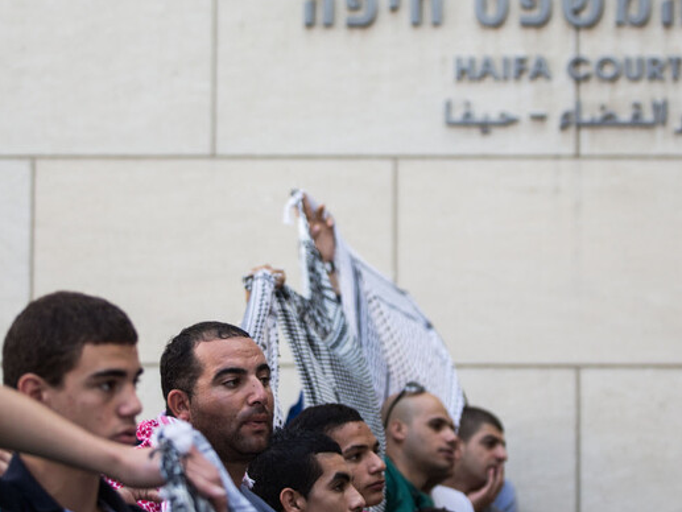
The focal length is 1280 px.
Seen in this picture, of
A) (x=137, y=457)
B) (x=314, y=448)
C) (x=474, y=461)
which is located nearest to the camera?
(x=137, y=457)

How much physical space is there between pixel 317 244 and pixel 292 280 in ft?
4.91

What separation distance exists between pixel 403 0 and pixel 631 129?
1355 mm

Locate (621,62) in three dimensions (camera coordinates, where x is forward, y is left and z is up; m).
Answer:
(6.59, -1.45, 0.99)

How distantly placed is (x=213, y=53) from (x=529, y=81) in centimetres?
165

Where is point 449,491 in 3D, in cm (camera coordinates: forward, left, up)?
(573, -49, -106)

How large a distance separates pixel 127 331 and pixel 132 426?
188mm

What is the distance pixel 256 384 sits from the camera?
11.8ft

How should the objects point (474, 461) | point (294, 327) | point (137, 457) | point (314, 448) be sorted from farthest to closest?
point (474, 461), point (294, 327), point (314, 448), point (137, 457)

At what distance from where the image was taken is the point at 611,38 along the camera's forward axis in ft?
21.7

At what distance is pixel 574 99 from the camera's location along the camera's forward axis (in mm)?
6584

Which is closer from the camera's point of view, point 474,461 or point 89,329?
point 89,329

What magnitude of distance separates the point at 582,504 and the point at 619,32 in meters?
2.44

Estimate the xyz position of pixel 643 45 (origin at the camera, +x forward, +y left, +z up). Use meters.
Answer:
(6.61, -1.56, 1.09)

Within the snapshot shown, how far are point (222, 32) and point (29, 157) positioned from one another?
1.19 meters

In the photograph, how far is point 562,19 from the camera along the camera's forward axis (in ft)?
21.8

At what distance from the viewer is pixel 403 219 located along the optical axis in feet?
21.5

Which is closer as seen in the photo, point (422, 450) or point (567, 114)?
point (422, 450)

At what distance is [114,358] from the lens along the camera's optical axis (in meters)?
2.46

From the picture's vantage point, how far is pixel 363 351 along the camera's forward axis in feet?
16.9

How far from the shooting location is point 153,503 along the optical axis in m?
3.39

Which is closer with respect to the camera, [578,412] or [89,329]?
[89,329]

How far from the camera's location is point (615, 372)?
21.3ft
